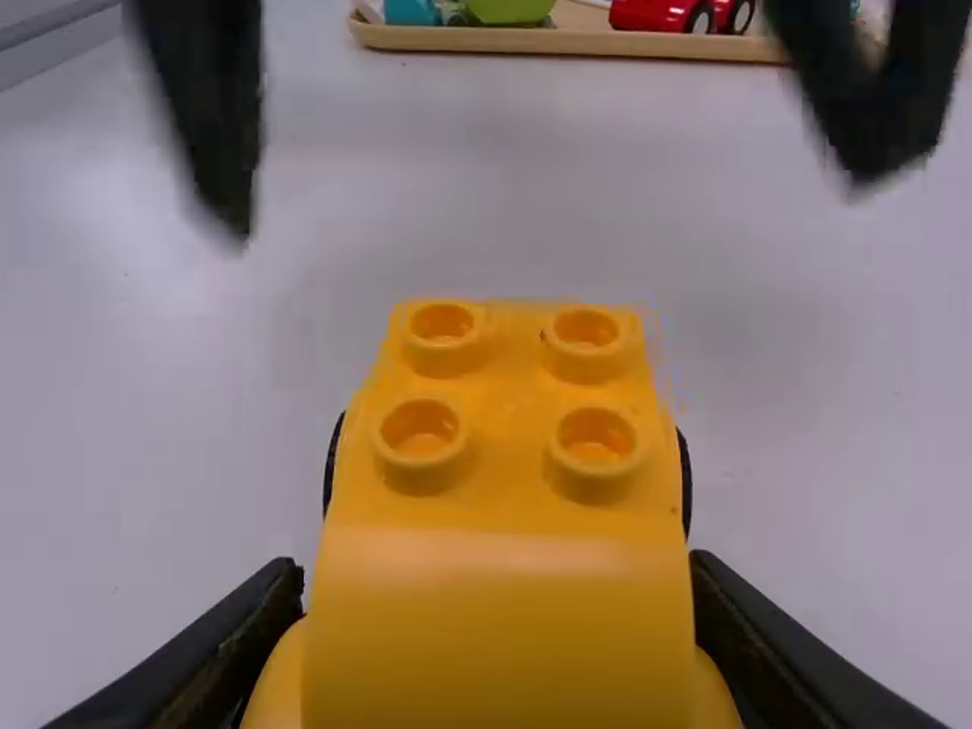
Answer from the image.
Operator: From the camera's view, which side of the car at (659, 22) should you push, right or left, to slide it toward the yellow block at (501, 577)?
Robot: right
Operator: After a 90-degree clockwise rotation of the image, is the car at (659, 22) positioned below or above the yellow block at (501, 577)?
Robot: below
